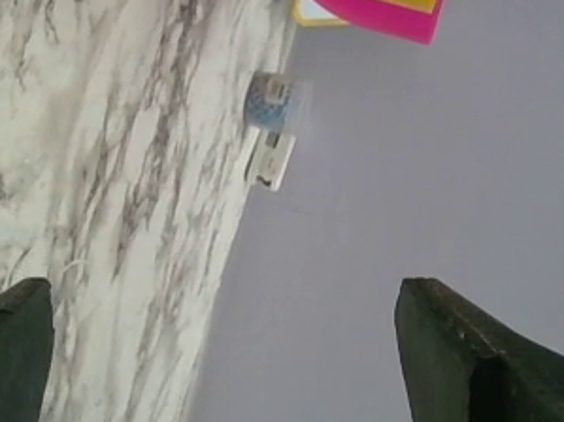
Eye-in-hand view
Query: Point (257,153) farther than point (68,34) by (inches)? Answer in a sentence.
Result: Relative to the camera, point (257,153) is deeper than point (68,34) by 18.1 in.
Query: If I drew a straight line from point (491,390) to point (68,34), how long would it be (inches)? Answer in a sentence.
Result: Taking depth into account, point (491,390) and point (68,34) are 12.4 in apart.
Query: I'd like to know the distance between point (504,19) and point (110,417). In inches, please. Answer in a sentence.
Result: The vector from point (504,19) to point (110,417) has a length of 23.3 in.
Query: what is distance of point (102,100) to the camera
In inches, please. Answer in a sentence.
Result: Point (102,100) appears at a camera distance of 16.4 in.
